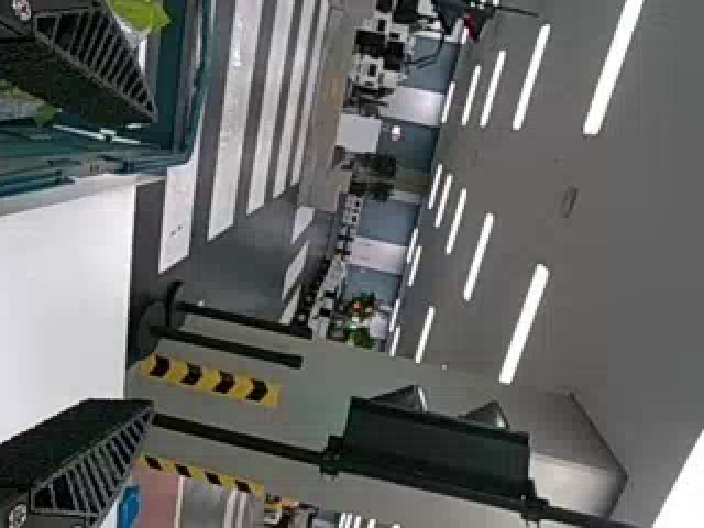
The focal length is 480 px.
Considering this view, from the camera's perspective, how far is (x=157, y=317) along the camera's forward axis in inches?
104.62

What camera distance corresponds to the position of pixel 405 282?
14367 mm

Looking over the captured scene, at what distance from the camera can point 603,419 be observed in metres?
2.88

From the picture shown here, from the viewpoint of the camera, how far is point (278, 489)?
108.98 inches

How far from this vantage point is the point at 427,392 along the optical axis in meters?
2.99

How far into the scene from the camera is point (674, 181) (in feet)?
8.92

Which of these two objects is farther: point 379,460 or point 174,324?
point 174,324

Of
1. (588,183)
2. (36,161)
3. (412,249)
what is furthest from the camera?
(412,249)

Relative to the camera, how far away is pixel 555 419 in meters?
2.96

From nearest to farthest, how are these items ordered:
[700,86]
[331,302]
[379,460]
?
[379,460]
[700,86]
[331,302]

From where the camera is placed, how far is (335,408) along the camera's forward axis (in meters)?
2.66

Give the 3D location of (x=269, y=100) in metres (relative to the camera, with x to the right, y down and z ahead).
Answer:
(-0.725, -1.439, 4.149)

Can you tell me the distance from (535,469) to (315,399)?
4.068 feet

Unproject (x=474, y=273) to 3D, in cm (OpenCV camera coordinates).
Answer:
(168.6, 13.8, 668.5)

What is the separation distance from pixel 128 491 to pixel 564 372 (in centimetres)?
298.6

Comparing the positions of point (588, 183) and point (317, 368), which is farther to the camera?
point (588, 183)

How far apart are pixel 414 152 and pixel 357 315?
21.107 ft

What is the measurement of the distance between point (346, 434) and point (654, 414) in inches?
65.23

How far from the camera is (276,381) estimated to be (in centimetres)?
280.1

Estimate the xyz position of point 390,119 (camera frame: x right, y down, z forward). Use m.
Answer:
(1.249, -4.731, 15.679)

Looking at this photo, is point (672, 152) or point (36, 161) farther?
point (672, 152)

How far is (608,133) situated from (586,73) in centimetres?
103.2

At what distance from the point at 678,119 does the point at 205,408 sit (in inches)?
125.82
